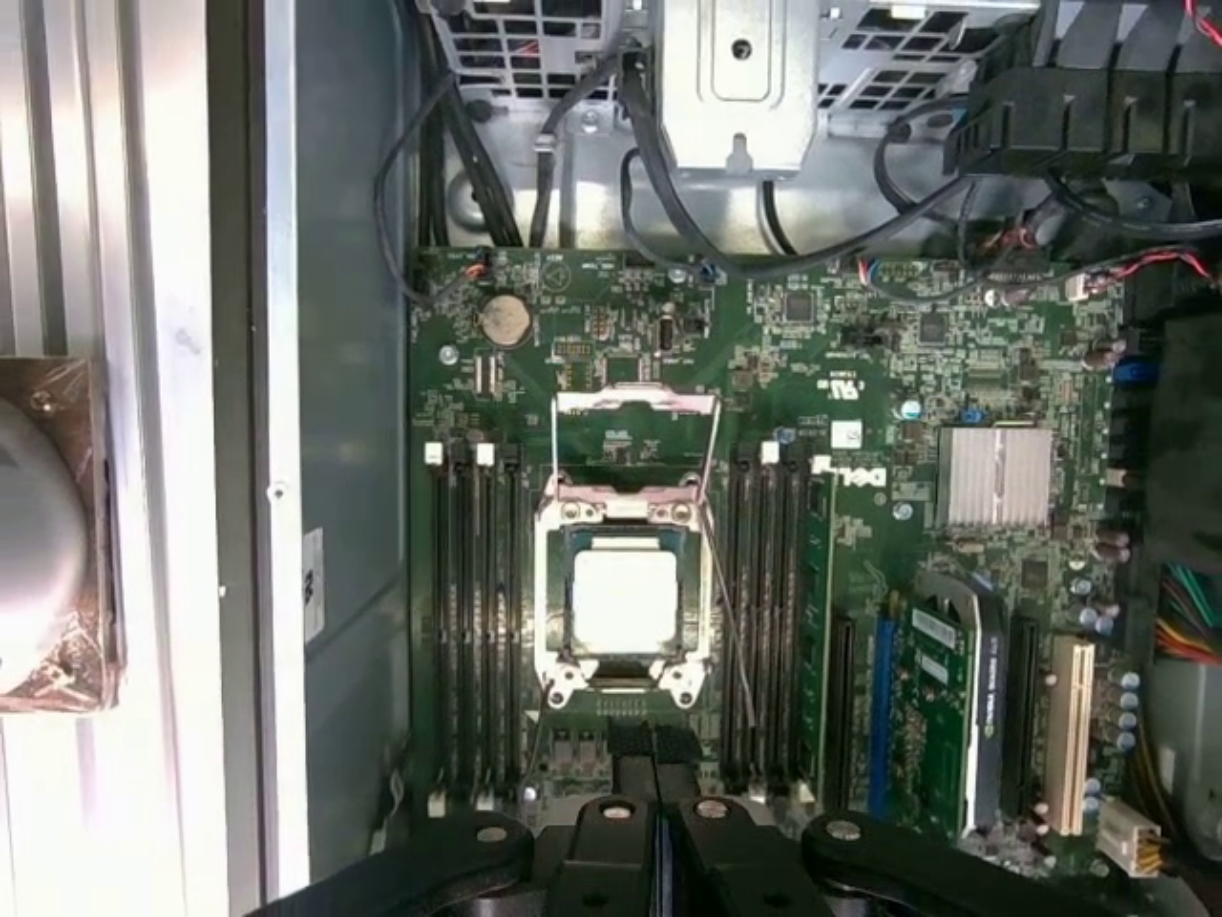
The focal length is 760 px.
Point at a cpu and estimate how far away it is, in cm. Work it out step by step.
Pixel: (625, 598)
Opposite edges: (571, 597), (676, 597)
Apparent size = 676 - 571 = 105 px
True size ≈ 4.4 cm
Depth = focal length * true size / apparent size = 760 * 4.4 / 105 = 31.8 cm
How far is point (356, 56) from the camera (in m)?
0.230
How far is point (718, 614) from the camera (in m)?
0.329
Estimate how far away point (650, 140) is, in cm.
24.1
